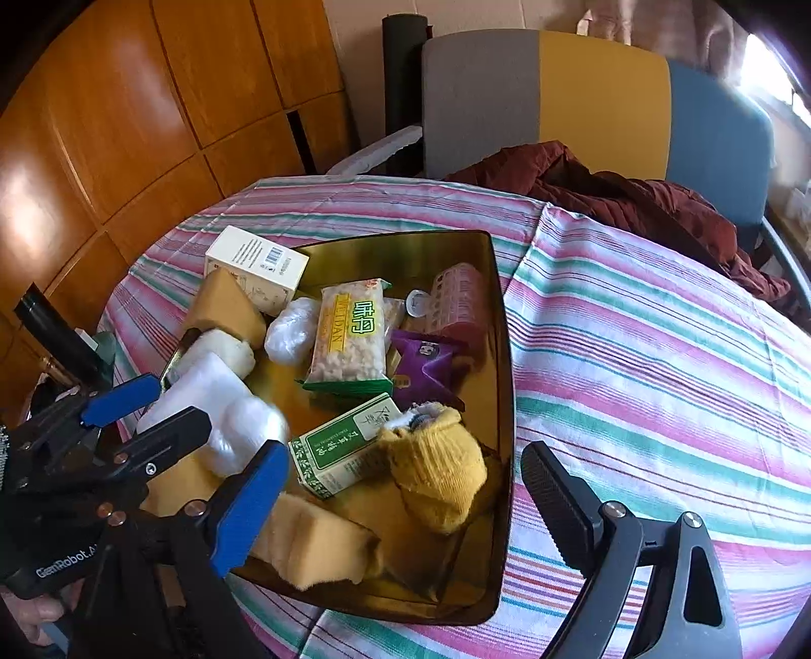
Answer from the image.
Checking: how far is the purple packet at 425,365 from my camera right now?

Estimated at 197 millimeters.

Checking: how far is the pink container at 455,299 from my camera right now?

Estimated at 223 millimeters.

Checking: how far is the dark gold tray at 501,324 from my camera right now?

Estimated at 189 millimeters.

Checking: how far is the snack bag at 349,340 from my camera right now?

Estimated at 212 millimeters.

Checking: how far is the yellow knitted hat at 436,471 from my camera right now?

Estimated at 120 millimeters.

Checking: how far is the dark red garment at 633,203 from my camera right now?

Estimated at 354 millimeters.

